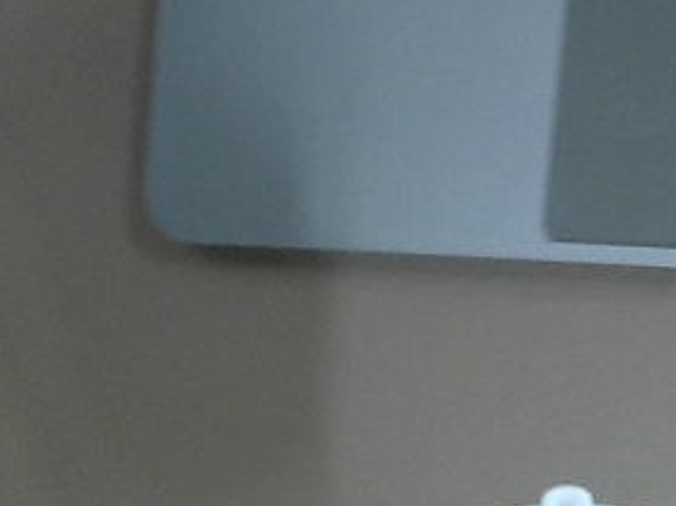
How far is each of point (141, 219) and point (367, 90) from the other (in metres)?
0.056

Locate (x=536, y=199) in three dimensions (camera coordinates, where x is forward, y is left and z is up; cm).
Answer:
(25.3, -4.5, 1.2)

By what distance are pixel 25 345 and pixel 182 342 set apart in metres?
0.032

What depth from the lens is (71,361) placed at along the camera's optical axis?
0.831ft

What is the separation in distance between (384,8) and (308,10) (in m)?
0.016

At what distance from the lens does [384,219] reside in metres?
0.252

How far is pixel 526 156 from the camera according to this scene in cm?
25.1

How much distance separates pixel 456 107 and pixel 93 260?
3.35 inches

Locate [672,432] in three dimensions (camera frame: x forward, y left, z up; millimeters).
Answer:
(271, -82, -44)

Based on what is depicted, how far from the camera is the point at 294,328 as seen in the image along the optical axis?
25.7 cm

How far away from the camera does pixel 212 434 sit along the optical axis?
25.9cm

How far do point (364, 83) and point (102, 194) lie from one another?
60mm

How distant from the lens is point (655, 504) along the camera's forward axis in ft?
0.900

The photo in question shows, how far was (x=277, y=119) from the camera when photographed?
24.6 cm

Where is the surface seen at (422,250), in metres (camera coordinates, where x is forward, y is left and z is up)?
(0.254, -0.019, 0.001)

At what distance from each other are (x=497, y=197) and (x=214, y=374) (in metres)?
0.074

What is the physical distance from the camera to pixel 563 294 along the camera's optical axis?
26.2cm

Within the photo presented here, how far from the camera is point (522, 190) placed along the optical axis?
0.829 ft
